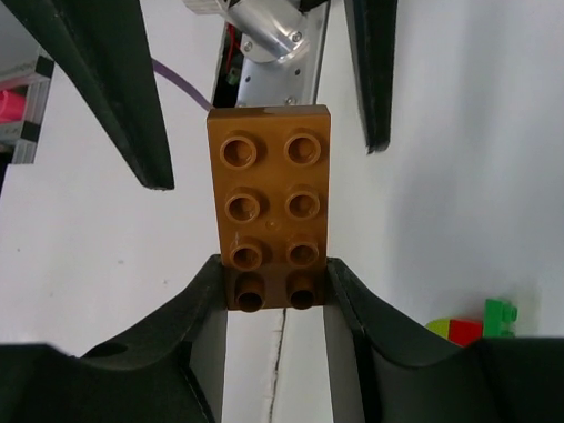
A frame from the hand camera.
point (505,78) vs the orange-brown brick seen at (268,193) closest	The orange-brown brick seen at (268,193)
point (7,149) vs point (270,11) closest	Point (270,11)
point (299,175) vs point (511,262) closest	Point (299,175)
lens-to-point (74,309) distance	55.2 centimetres
point (149,262) camera range	48.3 centimetres
